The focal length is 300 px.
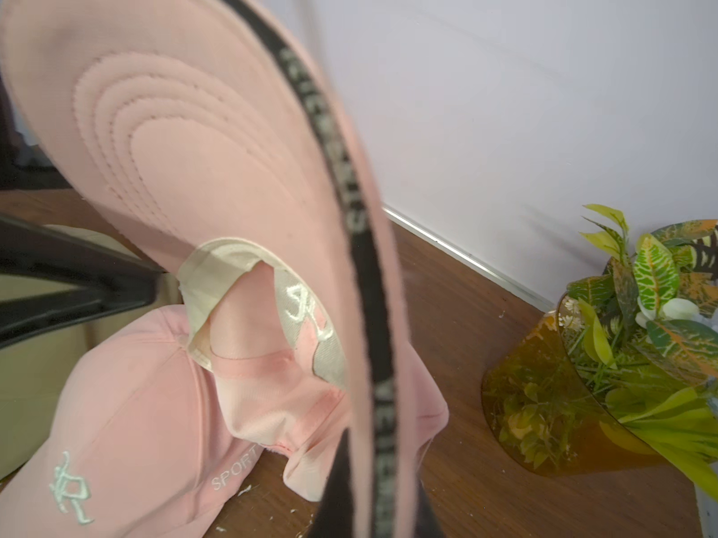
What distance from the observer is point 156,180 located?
104 mm

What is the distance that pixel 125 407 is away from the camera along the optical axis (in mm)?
219

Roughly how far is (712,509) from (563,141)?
49.8cm

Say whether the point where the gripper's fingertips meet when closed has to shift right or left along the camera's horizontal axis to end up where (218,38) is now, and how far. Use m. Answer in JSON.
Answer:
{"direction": "left", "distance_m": 0.027}

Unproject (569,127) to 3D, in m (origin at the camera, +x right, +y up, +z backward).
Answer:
(0.261, 0.164, -0.377)

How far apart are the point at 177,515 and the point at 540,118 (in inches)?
21.63

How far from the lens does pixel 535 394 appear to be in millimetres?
323

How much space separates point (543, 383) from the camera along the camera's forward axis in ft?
1.027

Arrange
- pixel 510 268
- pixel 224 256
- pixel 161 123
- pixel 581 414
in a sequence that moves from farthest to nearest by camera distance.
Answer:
1. pixel 510 268
2. pixel 581 414
3. pixel 224 256
4. pixel 161 123

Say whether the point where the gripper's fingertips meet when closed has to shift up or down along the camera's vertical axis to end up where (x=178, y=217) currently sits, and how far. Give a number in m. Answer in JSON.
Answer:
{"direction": "up", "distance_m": 0.070}

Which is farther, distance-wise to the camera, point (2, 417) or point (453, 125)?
point (453, 125)

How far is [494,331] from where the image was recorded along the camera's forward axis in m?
0.499

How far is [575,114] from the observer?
367 millimetres

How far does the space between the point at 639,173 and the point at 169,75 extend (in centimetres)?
48.4

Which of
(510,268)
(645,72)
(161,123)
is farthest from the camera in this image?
(510,268)

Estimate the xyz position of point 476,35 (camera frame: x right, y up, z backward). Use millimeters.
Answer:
(146, 272, -378)

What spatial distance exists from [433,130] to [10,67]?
46.5cm

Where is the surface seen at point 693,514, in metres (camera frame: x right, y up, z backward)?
(0.432, -0.298, -0.387)

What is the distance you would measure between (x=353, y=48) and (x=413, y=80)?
109 mm

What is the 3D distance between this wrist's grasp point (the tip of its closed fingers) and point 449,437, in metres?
0.337

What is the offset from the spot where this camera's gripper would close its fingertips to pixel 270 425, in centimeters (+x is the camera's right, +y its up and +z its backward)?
(-4.5, -2.3, -5.6)

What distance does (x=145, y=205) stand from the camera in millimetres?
117

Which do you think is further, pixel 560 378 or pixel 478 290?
pixel 478 290

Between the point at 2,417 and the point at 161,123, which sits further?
the point at 2,417

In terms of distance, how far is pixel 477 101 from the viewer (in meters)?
0.417

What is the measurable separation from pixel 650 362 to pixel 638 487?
287 millimetres

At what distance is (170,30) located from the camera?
6.1 cm
